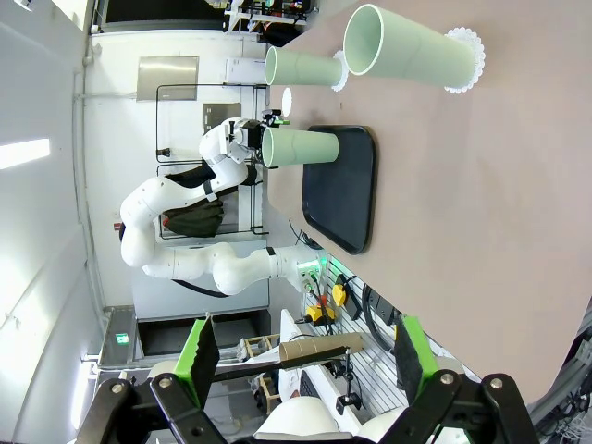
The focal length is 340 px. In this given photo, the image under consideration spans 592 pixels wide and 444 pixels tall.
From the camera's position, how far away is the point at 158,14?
3.45 metres

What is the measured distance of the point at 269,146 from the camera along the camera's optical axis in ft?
2.38

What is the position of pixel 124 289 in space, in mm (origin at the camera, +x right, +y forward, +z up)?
(-2533, 4402, -862)

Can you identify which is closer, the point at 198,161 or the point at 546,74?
the point at 546,74

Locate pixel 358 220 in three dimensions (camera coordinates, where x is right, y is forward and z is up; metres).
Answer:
(0.126, 0.681, 0.022)

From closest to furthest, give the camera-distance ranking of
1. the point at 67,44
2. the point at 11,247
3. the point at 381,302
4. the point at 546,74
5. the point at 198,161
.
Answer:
1. the point at 546,74
2. the point at 381,302
3. the point at 11,247
4. the point at 67,44
5. the point at 198,161

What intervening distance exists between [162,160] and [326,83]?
376.6cm

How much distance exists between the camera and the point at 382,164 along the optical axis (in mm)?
586

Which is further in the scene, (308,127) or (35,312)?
(35,312)

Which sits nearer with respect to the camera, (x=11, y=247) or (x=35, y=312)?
(x=11, y=247)

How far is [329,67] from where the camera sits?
26.46 inches

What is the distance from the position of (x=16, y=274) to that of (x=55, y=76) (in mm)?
1990

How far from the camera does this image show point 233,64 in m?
3.89

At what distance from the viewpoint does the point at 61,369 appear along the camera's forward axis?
8.227ft

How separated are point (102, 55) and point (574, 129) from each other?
4.61 metres

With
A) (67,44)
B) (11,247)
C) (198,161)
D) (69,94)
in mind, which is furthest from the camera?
(198,161)

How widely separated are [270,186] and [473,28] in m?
1.01

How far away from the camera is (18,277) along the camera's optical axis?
1950 mm

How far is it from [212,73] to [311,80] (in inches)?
148.35

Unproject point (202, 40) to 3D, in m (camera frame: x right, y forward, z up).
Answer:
(-1.218, 3.678, 2.448)

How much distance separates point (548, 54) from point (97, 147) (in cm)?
453.9

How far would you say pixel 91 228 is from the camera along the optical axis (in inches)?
156.79

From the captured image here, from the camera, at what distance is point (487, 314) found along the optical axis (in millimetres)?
380
